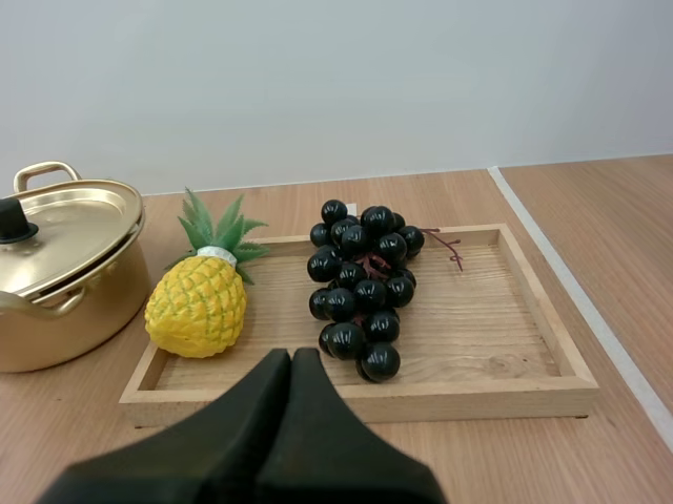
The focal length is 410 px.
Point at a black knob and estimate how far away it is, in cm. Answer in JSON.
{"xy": [15, 226], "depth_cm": 28.0}
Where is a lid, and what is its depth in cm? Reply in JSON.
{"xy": [59, 228], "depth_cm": 29.5}
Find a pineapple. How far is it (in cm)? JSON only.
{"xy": [195, 310], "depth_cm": 23.5}
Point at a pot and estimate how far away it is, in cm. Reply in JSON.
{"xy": [74, 268], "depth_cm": 25.0}
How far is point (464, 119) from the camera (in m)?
0.434
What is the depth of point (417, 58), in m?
0.397
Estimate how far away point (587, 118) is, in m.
0.431
